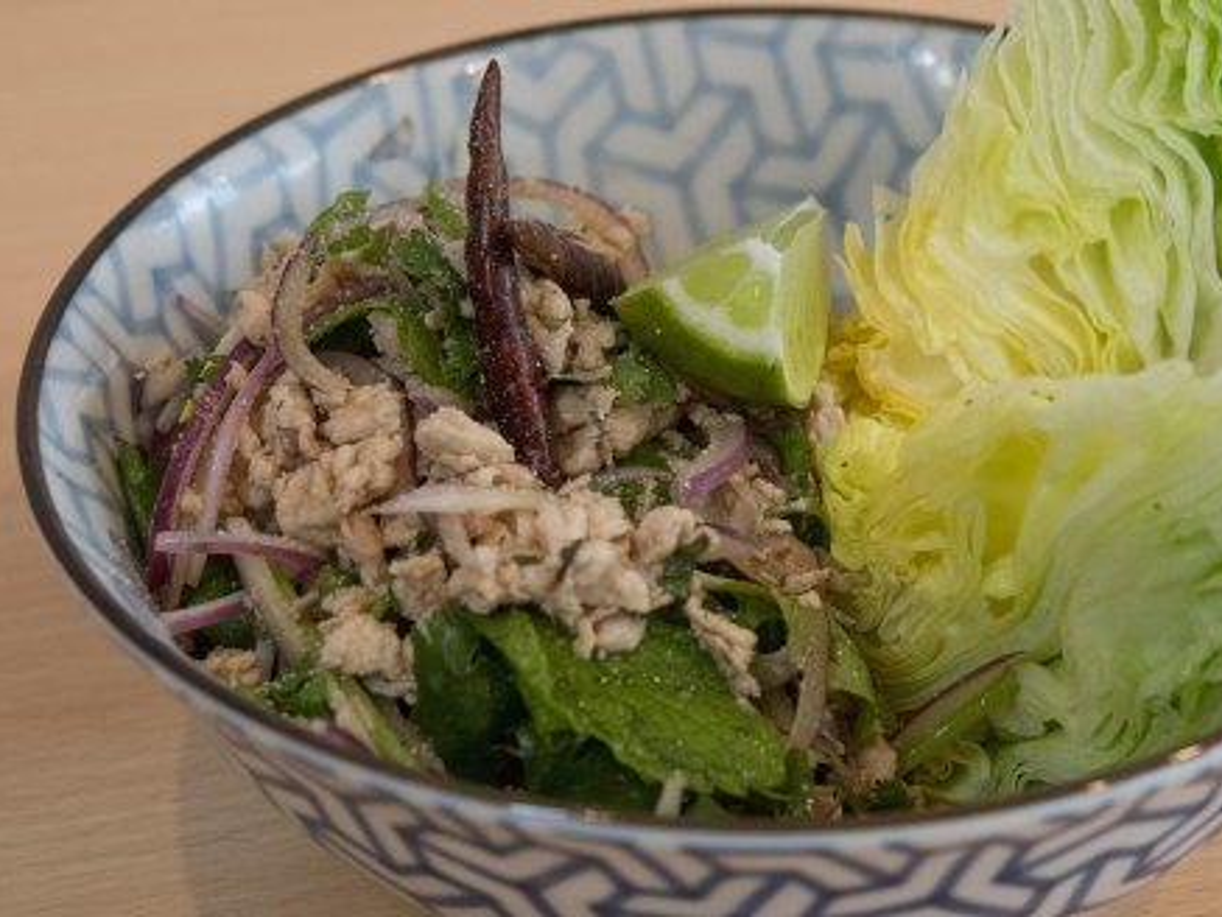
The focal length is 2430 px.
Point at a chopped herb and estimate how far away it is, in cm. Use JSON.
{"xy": [644, 703], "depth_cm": 32.4}
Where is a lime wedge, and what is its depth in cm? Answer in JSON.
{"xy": [742, 308], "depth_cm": 37.4}
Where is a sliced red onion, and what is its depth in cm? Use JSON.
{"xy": [188, 462], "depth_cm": 36.0}
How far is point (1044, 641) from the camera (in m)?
0.343
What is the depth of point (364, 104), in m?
0.421
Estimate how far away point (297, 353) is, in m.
0.367
